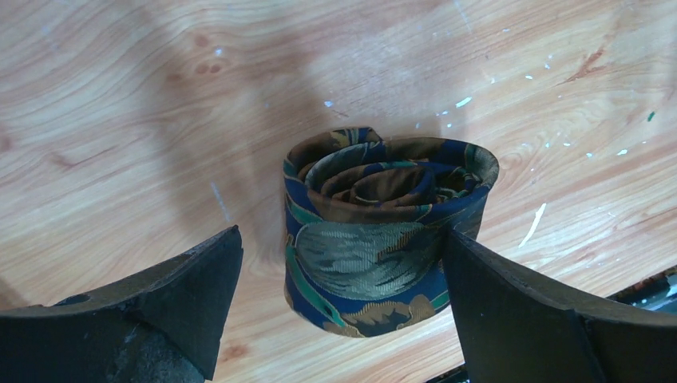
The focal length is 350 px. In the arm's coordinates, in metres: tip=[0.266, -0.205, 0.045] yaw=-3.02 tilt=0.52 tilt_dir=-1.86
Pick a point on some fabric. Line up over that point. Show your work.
Fabric: pixel (379, 191)
Spot straight below the gripper: (341, 235)
Error right in the picture ~ 0.016 m
Error up in the picture ~ 0.019 m
Picture right, in the arm's axes = (cos(yaw), sin(yaw)) = (cos(-3.02), sin(-3.02)) = (-0.993, -0.121)
Picture up, in the arm's axes = (-sin(yaw), cos(yaw)) = (0.121, -0.993)
Move = error right * picture right + error up * picture up = 0.016 * (-0.993, -0.121) + 0.019 * (0.121, -0.993) = (-0.014, -0.021) m
New position = tip + move = (0.266, -0.205) + (-0.014, -0.021) = (0.252, -0.226) m
Distance to move = sqrt((-0.014)**2 + (-0.021)**2) = 0.025 m
Already lined up (within 0.02 m)? 0.025 >= 0.02, so no
